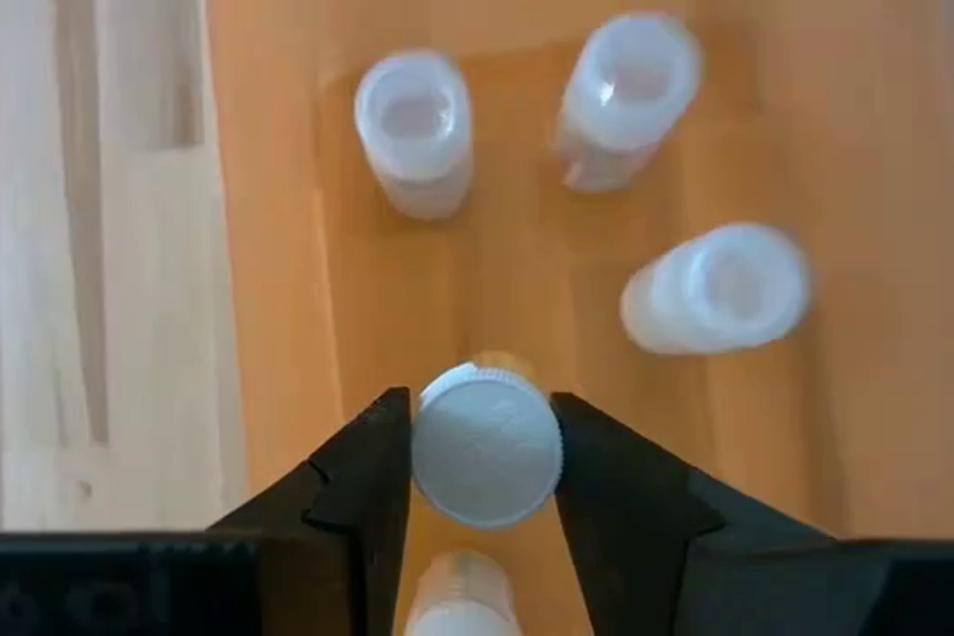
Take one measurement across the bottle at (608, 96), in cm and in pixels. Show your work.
True span ≈ 3.0 cm
Opposite edges: (571, 77), (670, 127)
Apparent span = √((670 − 571)² + (127 − 77)²) = 111 px
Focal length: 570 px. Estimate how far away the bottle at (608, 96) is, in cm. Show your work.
Distance = focal length × true span ÷ apparent span = 570 × 3.0 ÷ 111 = 15.4 cm
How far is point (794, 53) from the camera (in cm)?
20.9
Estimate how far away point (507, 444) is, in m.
0.100
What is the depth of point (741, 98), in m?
0.211
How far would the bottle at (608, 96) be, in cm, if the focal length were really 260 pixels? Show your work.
Distance = focal length × true span ÷ apparent span = 260 × 3.0 ÷ 111 = 7.0 cm
